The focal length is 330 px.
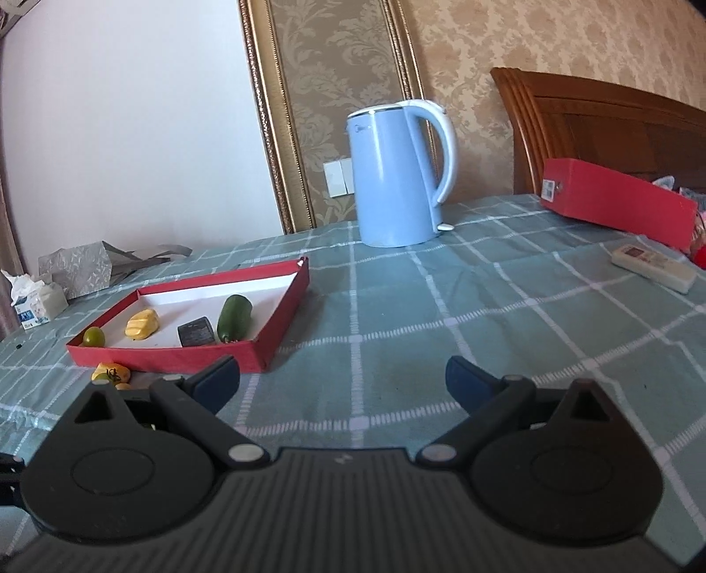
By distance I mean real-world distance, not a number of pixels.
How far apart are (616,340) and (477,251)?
0.26 metres

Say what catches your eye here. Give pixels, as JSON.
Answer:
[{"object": "white remote", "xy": [653, 263]}]

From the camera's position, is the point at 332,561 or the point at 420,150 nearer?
the point at 332,561

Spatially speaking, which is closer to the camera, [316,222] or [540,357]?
[540,357]

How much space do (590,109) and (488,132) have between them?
1.209ft

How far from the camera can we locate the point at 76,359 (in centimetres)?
32.4

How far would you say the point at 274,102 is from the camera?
71.1 cm

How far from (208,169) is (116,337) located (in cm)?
61.8

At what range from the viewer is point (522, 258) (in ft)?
1.24

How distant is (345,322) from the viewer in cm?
33.1

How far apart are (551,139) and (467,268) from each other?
61.4 cm

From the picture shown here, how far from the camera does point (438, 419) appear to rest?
190 mm

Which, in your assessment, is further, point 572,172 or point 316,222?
point 316,222

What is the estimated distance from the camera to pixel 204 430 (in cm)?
6.2

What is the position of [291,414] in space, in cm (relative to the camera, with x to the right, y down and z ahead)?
(-3.7, 9.7, 22.2)

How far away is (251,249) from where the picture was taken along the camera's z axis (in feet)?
2.27

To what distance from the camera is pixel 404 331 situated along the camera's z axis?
0.30 meters

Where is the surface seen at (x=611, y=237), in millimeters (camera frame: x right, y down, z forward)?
(415, -64, 378)
